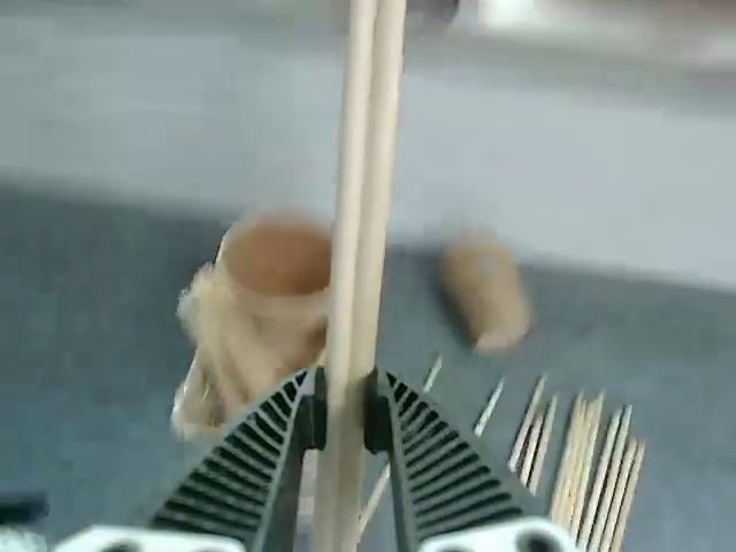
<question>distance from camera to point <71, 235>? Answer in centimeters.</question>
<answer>53.4</answer>
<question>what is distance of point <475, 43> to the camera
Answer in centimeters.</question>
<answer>40.0</answer>
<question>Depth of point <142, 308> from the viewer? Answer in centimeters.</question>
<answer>48.2</answer>
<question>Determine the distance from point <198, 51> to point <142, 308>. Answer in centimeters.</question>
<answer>23.3</answer>
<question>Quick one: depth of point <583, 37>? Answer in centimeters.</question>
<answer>37.0</answer>
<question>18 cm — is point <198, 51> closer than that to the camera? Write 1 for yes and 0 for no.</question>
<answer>0</answer>
